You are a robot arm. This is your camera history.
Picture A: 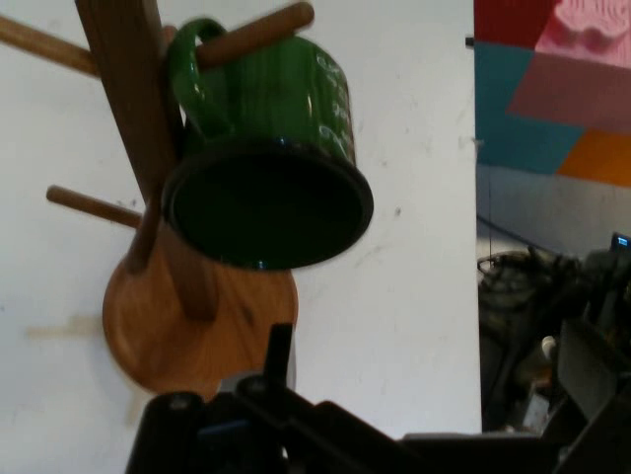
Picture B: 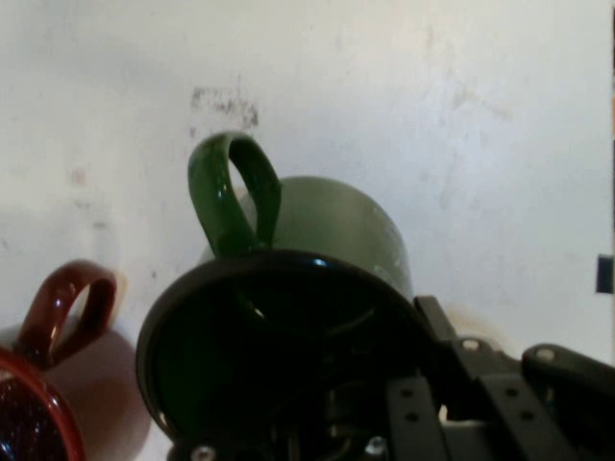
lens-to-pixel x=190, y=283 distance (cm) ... 14.5
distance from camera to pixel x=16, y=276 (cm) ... 29.1
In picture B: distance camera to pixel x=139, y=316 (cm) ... 28.6
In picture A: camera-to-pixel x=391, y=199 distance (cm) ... 52.9
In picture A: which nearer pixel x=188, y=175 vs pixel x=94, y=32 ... pixel x=94, y=32
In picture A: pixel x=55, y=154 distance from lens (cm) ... 53.8
